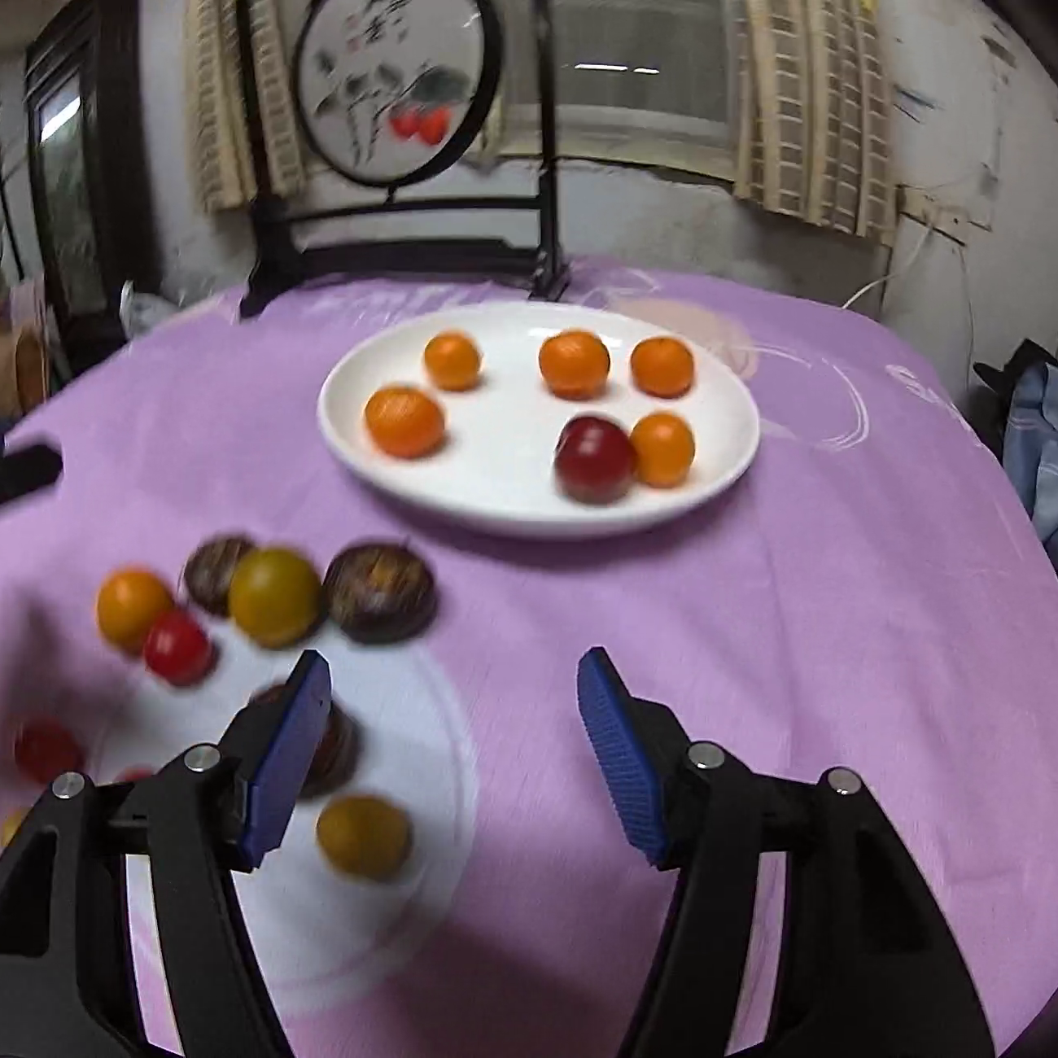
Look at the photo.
How broad is the orange fruit at 407,424?
Answer:
Best guess: 4.0 cm.
Please work out how wide the round dark brown mottled fruit at 380,589 is.
Answer:
The round dark brown mottled fruit at 380,589: about 4.1 cm.
How distant is the round dark brown mottled fruit at 380,589 from the white plate at 493,472?
Answer:
Roughly 9.8 cm.
So how far away from us is the white plate at 493,472 in this picture?
Answer:
I'd estimate 25.0 cm.
Depth estimate for the round dark brown mottled fruit at 380,589, please.
Answer:
It's about 17.9 cm away.
